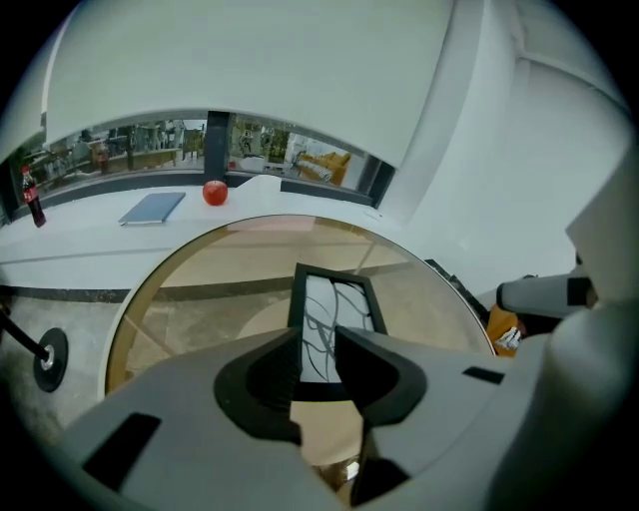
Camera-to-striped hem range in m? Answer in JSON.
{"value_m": null}

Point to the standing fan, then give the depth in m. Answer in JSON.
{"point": null, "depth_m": null}

